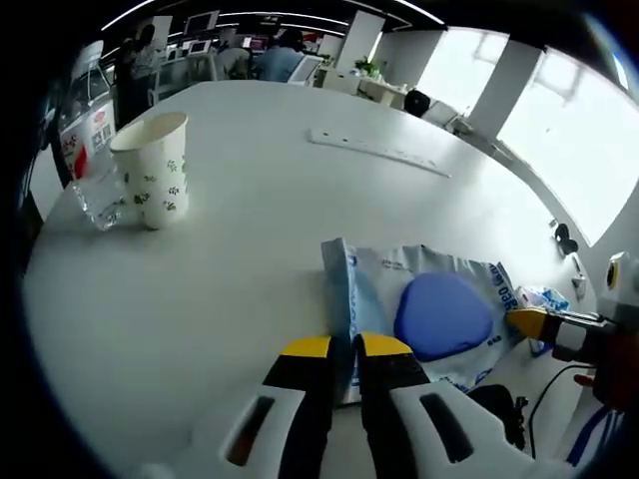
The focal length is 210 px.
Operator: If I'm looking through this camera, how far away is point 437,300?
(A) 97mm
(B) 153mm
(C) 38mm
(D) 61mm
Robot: B
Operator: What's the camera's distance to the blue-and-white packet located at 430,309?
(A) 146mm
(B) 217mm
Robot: A
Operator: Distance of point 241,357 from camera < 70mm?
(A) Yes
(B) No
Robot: B
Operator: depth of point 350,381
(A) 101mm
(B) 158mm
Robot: A
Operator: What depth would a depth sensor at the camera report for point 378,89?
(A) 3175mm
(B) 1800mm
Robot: A
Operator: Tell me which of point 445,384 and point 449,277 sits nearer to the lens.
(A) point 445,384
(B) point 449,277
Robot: A
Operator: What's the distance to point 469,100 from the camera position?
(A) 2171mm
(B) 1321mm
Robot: A
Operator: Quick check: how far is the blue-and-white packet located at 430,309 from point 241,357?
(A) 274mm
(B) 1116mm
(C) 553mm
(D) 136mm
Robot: D
